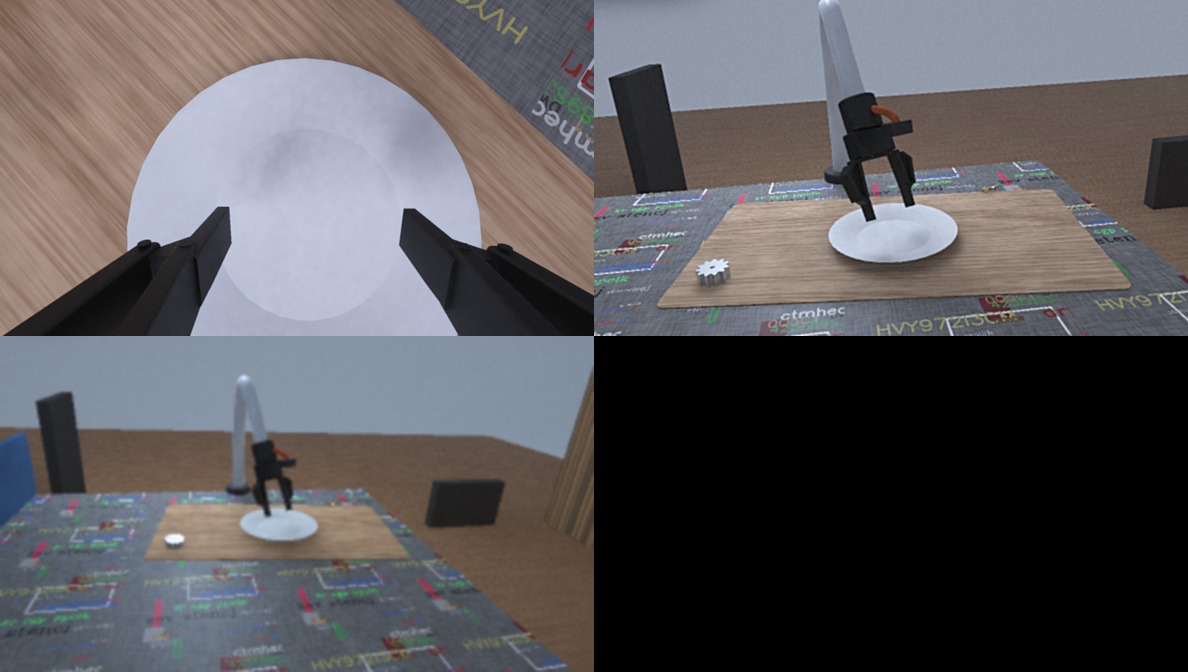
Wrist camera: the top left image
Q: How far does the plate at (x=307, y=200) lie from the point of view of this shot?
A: 0.181m.
